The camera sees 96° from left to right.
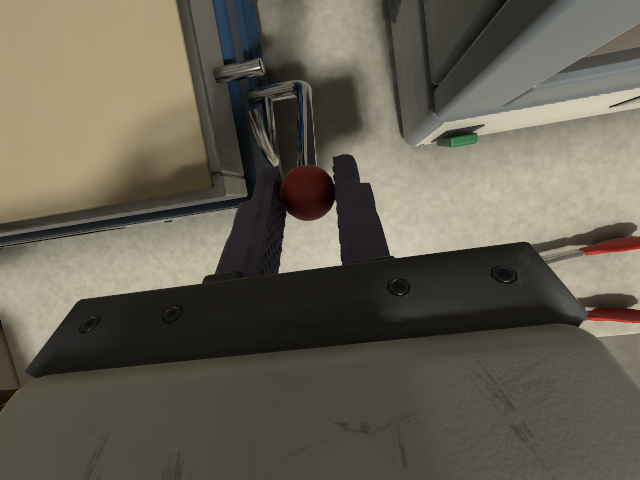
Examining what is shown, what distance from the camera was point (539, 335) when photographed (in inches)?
1.88

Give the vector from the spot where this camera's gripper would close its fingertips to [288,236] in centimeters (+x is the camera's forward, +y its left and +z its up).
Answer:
(13.8, 2.6, -2.8)

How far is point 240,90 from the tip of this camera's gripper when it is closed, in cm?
8.1

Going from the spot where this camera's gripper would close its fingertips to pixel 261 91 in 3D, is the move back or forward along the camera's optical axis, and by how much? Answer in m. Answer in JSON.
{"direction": "forward", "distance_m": 0.039}

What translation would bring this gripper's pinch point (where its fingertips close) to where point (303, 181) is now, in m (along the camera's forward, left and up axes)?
(-0.026, 0.001, -0.007)

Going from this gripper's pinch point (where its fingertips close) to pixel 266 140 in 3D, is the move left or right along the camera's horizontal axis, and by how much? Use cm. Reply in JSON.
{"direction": "left", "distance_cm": 2.5}

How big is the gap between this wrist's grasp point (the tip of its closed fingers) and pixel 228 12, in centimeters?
12.1

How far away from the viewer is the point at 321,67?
0.26m

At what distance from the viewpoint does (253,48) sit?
0.709 feet

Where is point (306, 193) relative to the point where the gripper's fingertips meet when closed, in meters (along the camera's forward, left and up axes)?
(-0.026, 0.000, -0.012)

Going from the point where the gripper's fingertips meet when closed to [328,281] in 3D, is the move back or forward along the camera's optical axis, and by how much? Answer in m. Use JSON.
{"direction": "back", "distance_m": 0.084}

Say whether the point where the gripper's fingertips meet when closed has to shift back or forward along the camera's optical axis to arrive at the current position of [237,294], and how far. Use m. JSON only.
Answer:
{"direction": "back", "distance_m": 0.083}

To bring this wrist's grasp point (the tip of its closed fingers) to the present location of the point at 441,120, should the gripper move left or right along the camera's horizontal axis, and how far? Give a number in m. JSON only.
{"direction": "right", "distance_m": 0.077}

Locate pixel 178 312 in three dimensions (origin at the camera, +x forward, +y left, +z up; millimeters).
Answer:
(65, 32, -16)

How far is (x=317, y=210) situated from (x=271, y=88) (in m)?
0.11

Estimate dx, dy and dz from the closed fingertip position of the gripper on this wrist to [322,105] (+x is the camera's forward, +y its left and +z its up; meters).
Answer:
(0.117, -0.008, 0.092)

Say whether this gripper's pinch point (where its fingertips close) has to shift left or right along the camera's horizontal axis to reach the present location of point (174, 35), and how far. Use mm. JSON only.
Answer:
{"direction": "left", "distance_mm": 63}

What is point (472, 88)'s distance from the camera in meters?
0.12
